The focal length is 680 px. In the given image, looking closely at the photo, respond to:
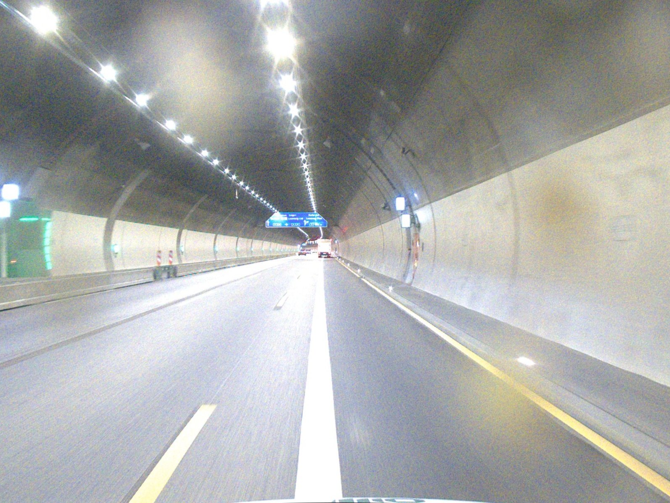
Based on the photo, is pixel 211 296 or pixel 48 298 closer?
pixel 48 298

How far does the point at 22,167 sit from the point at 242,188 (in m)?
41.0

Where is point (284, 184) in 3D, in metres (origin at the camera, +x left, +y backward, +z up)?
(5.47, -72.91, 6.91)

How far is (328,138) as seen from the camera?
34319 millimetres

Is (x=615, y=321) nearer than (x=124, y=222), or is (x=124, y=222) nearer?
(x=615, y=321)

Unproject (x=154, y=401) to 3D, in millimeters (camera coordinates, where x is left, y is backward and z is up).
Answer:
(1809, -6791, -1436)

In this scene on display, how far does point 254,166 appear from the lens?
57244 mm

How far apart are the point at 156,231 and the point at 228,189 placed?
46.0ft

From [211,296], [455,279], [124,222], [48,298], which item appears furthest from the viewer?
[124,222]

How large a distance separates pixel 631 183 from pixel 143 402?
6556mm

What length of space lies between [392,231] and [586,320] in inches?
1110

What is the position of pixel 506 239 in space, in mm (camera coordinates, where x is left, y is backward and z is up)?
(-3796, -14911, 262)

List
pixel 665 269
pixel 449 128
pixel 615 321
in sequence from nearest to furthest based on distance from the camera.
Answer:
pixel 665 269 → pixel 615 321 → pixel 449 128

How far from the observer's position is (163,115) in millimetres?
32274

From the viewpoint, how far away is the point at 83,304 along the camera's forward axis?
17.5m

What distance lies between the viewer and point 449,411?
656 cm

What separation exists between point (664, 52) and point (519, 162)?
237 inches

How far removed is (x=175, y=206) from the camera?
176 feet

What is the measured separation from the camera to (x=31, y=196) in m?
28.6

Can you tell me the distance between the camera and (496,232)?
15.8m

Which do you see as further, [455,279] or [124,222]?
[124,222]

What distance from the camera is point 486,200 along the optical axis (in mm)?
16303

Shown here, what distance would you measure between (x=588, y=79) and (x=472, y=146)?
6917 mm
